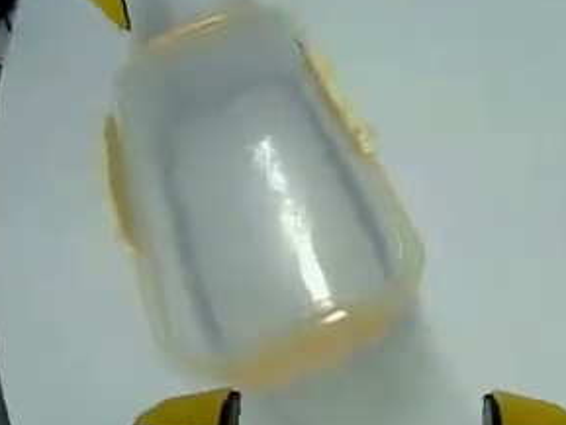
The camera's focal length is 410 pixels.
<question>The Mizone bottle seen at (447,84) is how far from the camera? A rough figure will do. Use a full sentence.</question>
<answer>I can't tell, because I don't see any Mizone bottle.</answer>
<question>Checking: how far is the container seen at (249,194) from my camera right now? A rough figure will do. Use a full sentence.</question>
<answer>Looking through the camera, the container seen at (249,194) is about 25 cm away.</answer>
